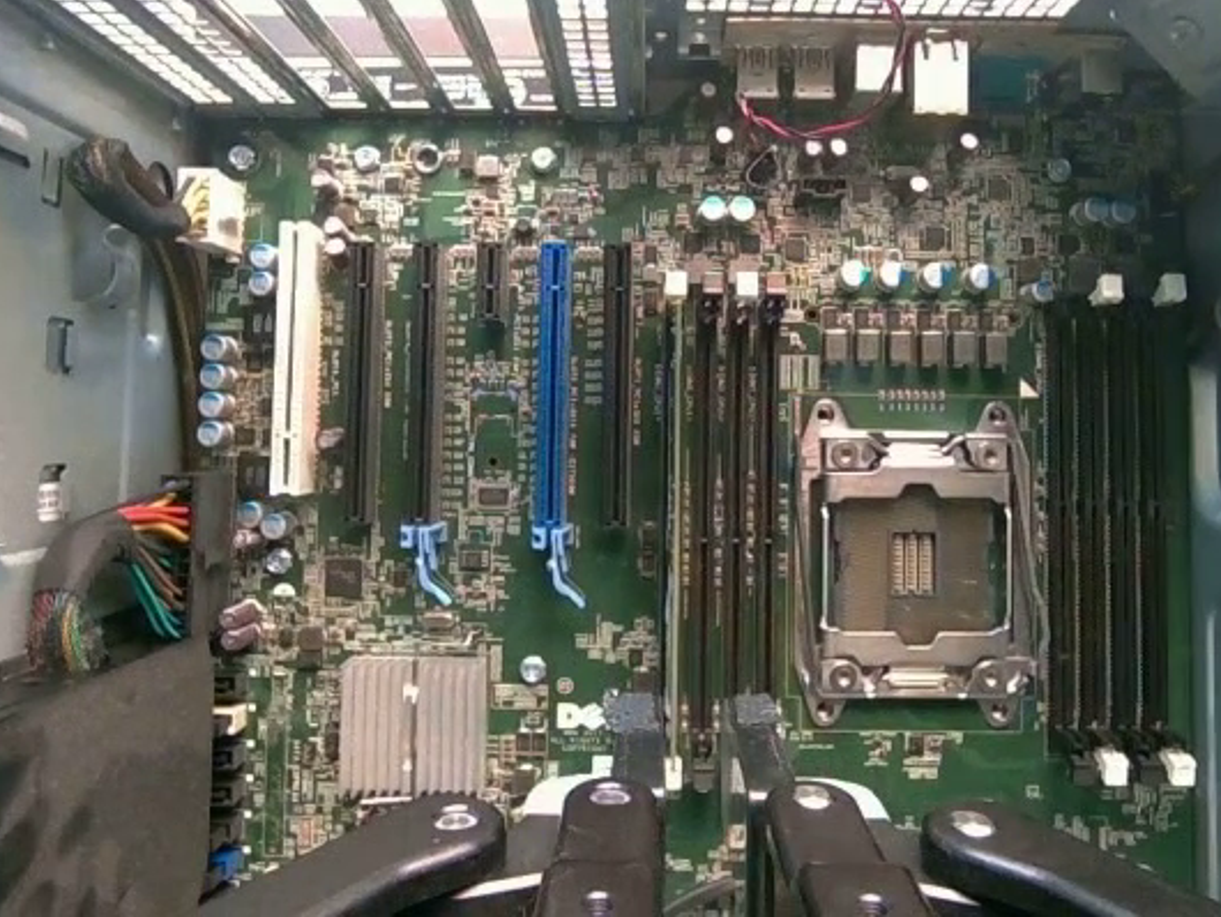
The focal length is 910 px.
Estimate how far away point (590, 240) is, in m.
0.30
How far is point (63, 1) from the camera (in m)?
0.22
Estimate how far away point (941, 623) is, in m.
0.29
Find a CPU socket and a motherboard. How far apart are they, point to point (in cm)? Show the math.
CPU socket: at (915, 577), depth ≈ 29.2 cm
Motherboard: at (676, 408), depth ≈ 28.4 cm
Offset across the image ≈ 9.5 cm
Depth offset = 29.2 − 28.4 = 0.8 cm
Total distance = √(offset across the image² + depth offset²) = √(9.5² + 0.8²) = 9.5 cm
